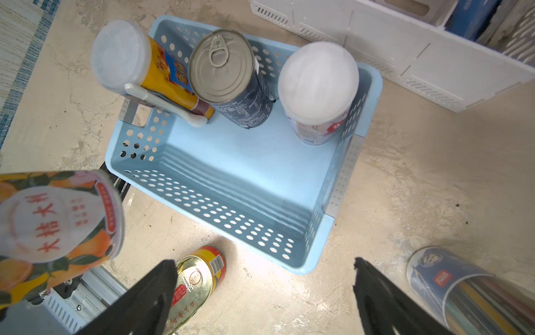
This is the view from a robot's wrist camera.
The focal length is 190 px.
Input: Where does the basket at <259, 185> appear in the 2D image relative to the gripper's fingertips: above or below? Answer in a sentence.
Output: In the 2D image, the basket at <259, 185> is above the gripper's fingertips.
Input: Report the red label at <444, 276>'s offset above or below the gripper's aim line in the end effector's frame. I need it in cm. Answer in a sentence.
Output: In the gripper's own frame, the vertical correction needed to align with the red label at <444, 276> is 8.8 cm down.
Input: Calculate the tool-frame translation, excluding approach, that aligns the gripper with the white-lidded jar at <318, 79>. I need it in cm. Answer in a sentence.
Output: The alignment correction needed for the white-lidded jar at <318, 79> in the gripper's frame is 4.4 cm right and 7.8 cm up.
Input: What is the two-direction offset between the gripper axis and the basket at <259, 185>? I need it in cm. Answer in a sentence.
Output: The alignment correction needed for the basket at <259, 185> in the end effector's frame is 1.0 cm left and 6.9 cm down.
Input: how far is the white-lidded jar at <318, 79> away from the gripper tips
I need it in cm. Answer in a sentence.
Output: From the end effector fingertips to the white-lidded jar at <318, 79> it is 14.1 cm.
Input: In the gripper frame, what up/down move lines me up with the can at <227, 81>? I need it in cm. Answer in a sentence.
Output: The TCP, moving up or down in gripper coordinates to center on the can at <227, 81>, needs to go 7.3 cm up.
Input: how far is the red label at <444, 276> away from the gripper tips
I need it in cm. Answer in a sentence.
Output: From the end effector fingertips to the red label at <444, 276> it is 20.9 cm.
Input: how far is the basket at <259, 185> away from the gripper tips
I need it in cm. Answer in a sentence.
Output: From the end effector fingertips to the basket it is 20.0 cm.
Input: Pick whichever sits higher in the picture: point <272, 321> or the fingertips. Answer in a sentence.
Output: The fingertips are higher in the picture.
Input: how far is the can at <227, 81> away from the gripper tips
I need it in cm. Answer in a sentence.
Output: From the end effector fingertips to the can at <227, 81> it is 17.2 cm.
